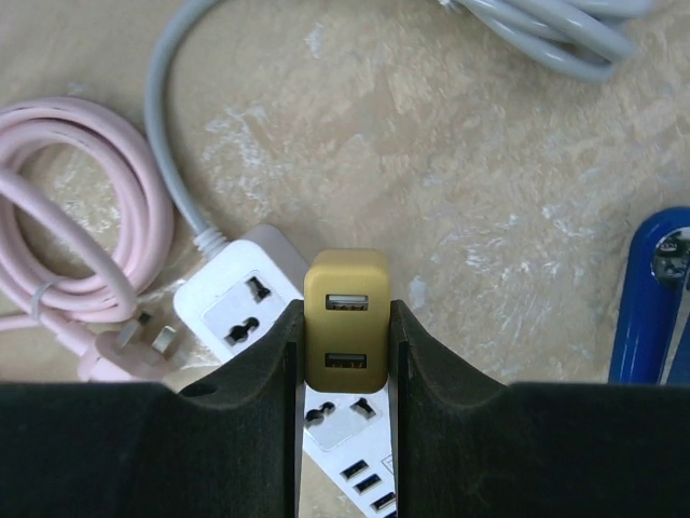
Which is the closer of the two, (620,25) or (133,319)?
(620,25)

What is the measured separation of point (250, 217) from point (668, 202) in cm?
18.5

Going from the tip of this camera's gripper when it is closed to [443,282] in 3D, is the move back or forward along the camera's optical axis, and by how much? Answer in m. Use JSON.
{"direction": "forward", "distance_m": 0.048}

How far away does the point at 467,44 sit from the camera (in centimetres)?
17.2

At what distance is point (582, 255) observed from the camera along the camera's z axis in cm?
19.0

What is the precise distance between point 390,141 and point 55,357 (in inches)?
8.02

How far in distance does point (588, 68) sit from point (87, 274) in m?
0.240

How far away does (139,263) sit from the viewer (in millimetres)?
201

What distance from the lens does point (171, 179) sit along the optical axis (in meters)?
0.191

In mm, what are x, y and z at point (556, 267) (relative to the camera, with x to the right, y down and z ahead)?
(93, 1, 192)

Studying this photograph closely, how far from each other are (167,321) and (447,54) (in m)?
0.179

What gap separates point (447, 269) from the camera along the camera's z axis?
196mm

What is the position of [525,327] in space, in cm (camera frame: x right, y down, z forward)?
(8.2, 3.0, 20.0)

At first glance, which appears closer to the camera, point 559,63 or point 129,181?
point 559,63

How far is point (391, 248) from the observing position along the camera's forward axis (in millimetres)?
195

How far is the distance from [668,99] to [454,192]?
0.094 metres

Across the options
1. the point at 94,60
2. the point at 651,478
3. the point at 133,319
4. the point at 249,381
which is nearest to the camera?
the point at 651,478

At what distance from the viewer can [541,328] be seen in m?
0.200

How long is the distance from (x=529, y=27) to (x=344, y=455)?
0.595 ft

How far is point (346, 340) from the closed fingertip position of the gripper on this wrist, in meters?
0.032

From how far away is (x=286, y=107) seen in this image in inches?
7.18

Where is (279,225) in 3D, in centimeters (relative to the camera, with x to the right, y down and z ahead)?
(-3.3, -1.8, 19.5)

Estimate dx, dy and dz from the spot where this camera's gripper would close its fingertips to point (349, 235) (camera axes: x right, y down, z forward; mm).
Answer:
(0, -29, 45)

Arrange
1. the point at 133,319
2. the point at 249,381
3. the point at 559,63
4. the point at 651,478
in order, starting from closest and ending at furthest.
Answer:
the point at 651,478 < the point at 249,381 < the point at 559,63 < the point at 133,319

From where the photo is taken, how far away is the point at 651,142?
6.96 inches

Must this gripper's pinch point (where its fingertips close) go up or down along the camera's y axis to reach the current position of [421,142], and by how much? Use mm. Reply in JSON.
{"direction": "up", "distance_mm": 68}
